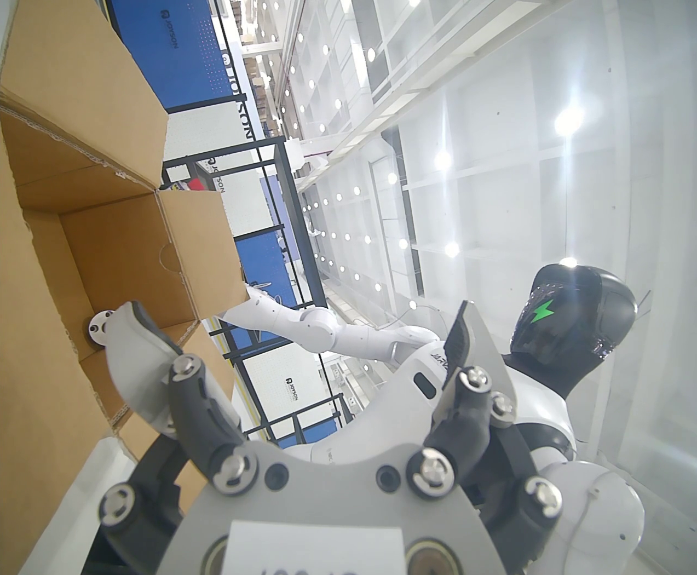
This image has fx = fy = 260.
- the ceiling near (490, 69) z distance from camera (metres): 3.00
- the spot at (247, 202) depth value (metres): 2.87
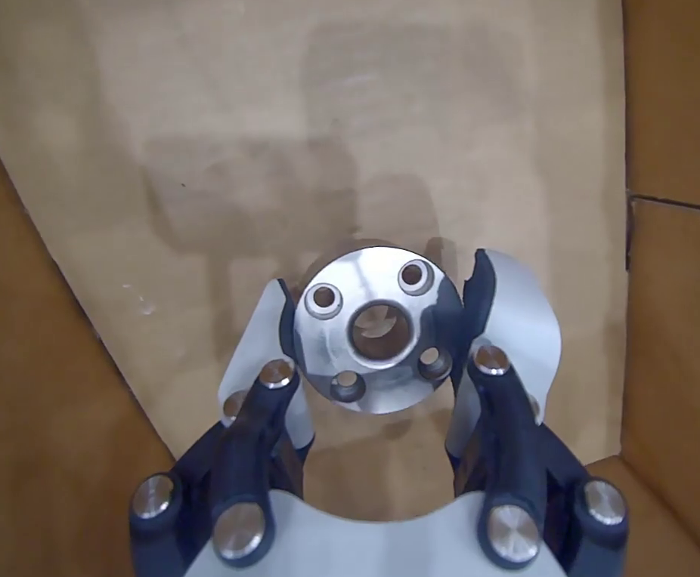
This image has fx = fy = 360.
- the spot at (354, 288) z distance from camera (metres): 0.11
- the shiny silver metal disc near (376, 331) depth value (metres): 0.12
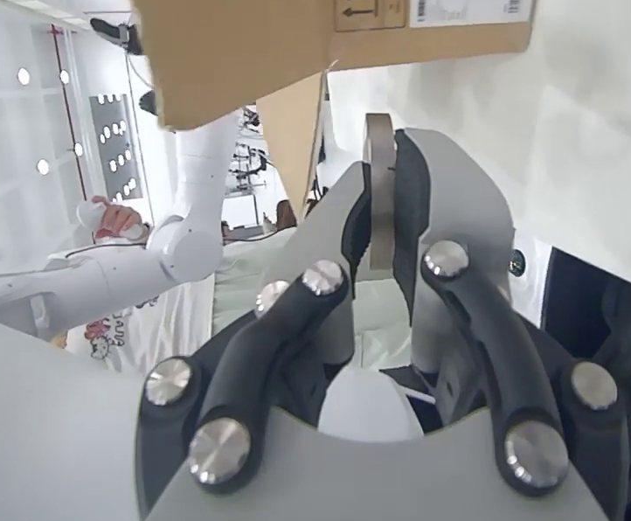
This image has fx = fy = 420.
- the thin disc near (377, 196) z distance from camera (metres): 0.12
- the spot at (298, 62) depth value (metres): 0.23
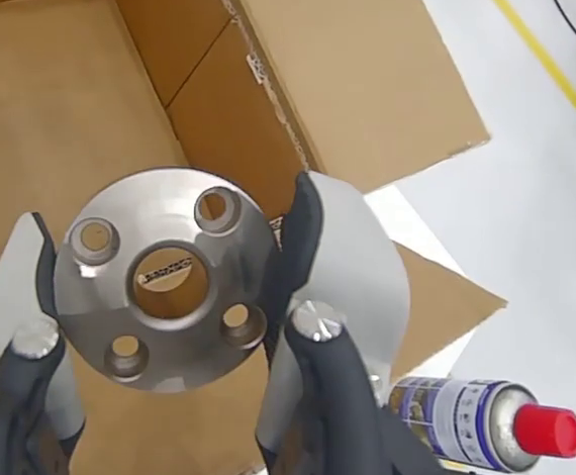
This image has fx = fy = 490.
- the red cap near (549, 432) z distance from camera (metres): 0.36
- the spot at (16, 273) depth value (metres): 0.09
